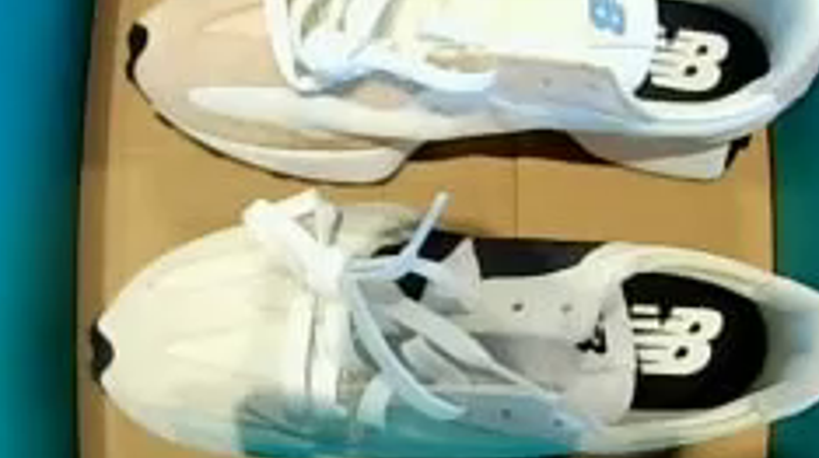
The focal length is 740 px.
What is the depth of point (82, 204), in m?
0.334
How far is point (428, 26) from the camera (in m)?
0.246
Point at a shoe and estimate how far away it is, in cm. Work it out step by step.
Location: (323, 330)
Edge pixels: (467, 239), (467, 456)
Size in the image = 456 - 239 = 217 px
True size ≈ 7.7 cm
Distance = focal length * true size / size in the image = 740 * 7.7 / 217 = 26.3 cm
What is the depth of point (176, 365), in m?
0.271
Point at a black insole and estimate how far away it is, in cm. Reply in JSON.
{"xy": [712, 50], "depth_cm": 28.7}
